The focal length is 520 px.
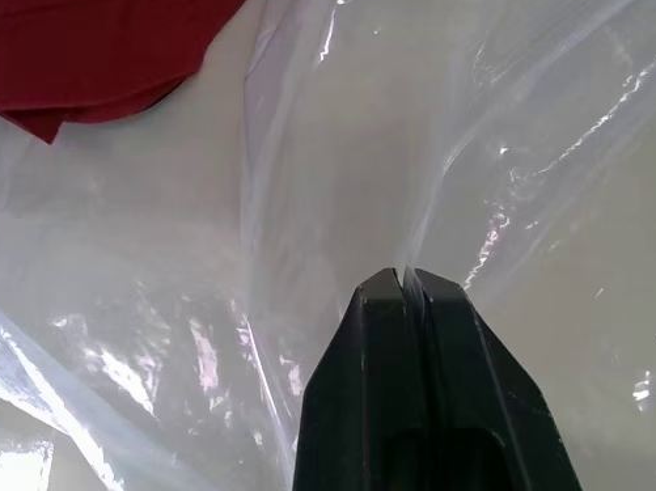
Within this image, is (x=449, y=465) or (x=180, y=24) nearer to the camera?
(x=449, y=465)

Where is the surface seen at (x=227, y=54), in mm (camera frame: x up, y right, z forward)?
(64, -33, 174)

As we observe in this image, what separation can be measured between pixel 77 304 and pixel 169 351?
41 mm

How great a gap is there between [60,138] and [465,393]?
176 mm

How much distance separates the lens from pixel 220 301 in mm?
163

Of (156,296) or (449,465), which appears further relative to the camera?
(156,296)

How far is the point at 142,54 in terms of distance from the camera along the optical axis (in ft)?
0.562

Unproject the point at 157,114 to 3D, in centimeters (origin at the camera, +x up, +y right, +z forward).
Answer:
(4.5, -5.9, 18.2)

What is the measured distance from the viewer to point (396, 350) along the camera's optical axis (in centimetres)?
6.6

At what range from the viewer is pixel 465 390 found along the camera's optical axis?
0.061 m

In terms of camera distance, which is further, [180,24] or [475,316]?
[180,24]

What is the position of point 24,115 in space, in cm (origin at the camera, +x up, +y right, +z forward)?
(4.3, -10.2, 17.7)

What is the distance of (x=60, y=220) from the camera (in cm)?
19.2

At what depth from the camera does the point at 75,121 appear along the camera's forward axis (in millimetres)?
175

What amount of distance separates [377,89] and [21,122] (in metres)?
0.123

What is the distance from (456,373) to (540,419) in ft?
0.037

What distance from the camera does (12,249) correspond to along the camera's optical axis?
0.196m

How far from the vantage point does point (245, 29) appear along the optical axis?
0.559 feet

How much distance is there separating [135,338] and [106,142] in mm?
70

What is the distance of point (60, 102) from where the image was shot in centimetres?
17.1

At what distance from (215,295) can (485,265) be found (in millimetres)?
87
